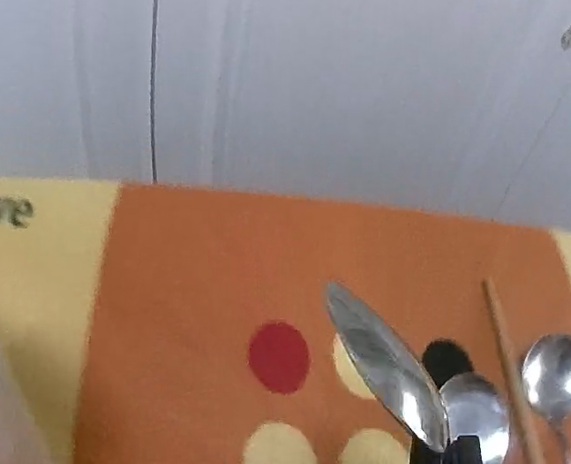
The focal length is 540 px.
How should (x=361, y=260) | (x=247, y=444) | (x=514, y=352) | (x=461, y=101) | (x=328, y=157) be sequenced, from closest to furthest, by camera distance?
1. (x=247, y=444)
2. (x=514, y=352)
3. (x=361, y=260)
4. (x=461, y=101)
5. (x=328, y=157)

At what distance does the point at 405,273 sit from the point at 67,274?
176 mm

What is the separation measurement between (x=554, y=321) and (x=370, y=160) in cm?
39.5

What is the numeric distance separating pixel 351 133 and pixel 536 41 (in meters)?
0.226

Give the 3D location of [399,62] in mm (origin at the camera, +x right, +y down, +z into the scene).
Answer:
(108, -177, 536)

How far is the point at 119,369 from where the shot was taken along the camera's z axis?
22.9cm

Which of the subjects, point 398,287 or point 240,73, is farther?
point 240,73

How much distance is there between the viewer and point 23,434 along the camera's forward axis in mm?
127

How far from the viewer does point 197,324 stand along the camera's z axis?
0.248m

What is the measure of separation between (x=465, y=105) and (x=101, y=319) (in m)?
0.463

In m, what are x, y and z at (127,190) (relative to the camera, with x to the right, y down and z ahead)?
(-0.090, -0.025, 0.299)

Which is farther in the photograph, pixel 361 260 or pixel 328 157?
pixel 328 157

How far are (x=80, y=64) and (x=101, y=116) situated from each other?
7.3 cm

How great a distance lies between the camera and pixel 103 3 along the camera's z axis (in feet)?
1.631

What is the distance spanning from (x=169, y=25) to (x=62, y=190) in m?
0.287

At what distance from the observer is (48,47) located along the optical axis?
53.1 cm

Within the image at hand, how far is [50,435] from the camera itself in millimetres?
205

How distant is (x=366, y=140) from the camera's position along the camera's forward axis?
0.615 metres

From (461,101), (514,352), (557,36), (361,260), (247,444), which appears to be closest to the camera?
(247,444)

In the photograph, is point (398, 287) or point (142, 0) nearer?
point (398, 287)

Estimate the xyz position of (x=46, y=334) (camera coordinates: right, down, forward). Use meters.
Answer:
(-0.115, 0.042, 0.236)

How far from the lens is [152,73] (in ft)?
1.853

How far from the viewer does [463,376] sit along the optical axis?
225 mm
